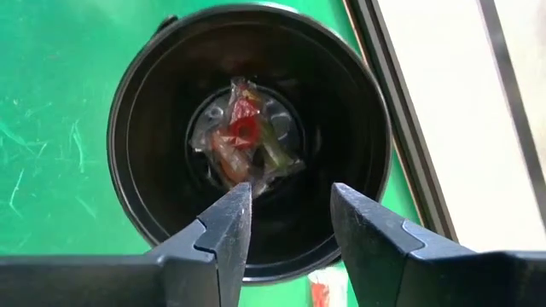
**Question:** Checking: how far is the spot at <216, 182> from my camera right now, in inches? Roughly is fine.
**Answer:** roughly 9 inches

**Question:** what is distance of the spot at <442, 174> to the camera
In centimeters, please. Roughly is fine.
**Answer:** roughly 28 centimeters

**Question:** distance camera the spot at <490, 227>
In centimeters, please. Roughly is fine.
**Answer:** roughly 29 centimeters

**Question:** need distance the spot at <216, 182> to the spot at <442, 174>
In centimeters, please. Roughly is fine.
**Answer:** roughly 22 centimeters

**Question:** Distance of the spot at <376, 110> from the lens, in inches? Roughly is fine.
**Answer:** roughly 6 inches

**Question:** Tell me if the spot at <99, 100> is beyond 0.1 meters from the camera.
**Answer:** yes

